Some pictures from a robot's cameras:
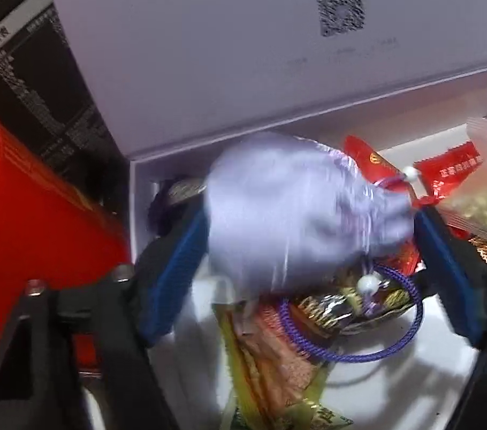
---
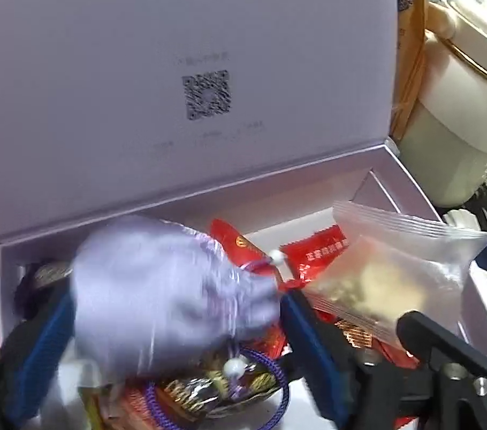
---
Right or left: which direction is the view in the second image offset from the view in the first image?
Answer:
right
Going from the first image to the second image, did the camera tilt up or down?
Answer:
up
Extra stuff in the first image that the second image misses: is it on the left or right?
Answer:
left
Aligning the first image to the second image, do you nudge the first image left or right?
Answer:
left
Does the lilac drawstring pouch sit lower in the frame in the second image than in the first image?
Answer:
yes
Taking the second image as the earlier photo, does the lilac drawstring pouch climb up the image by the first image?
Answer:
yes
